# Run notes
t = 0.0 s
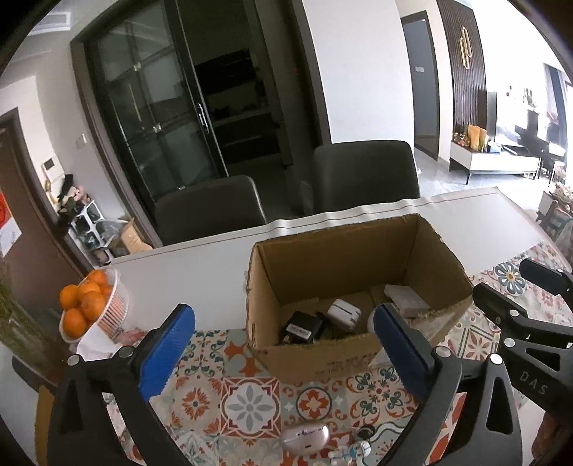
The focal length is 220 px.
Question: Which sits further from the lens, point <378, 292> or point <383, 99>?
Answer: point <383, 99>

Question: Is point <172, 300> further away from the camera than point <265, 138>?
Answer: nope

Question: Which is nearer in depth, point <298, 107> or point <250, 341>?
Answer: point <250, 341>

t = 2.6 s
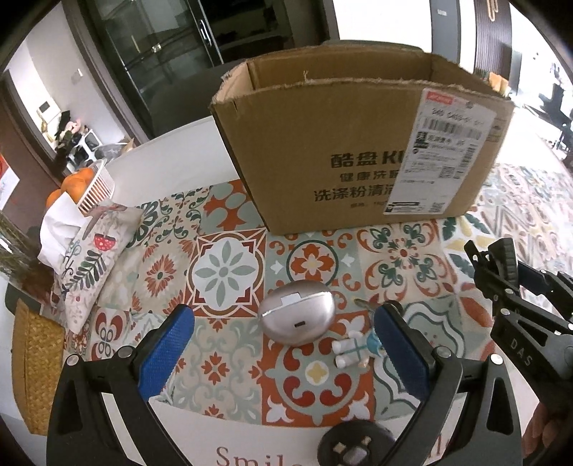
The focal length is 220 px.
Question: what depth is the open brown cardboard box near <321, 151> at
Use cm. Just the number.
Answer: 13.6

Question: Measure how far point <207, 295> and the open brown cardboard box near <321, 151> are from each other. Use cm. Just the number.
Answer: 17.4

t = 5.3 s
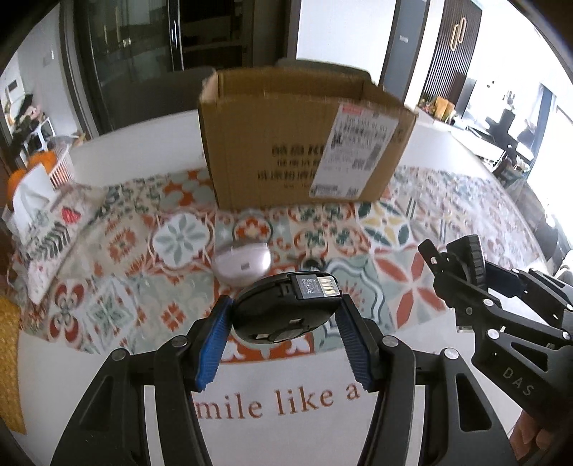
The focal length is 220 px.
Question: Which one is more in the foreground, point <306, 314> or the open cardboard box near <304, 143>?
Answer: point <306, 314>

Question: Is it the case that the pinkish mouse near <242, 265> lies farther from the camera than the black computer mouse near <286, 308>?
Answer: yep

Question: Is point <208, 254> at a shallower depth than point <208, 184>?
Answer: yep

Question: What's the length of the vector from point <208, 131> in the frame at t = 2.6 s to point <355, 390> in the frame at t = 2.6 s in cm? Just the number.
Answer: 51.1

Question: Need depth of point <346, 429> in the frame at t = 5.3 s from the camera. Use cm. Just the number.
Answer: 14.6

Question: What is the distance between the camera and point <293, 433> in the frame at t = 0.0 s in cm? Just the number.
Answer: 19.4

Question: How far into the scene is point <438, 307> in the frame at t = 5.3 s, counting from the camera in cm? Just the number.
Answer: 21.8

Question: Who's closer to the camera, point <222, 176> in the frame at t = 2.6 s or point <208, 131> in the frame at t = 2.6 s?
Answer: point <222, 176> in the frame at t = 2.6 s

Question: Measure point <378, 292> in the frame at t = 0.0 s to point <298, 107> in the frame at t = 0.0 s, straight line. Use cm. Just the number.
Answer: 133.4

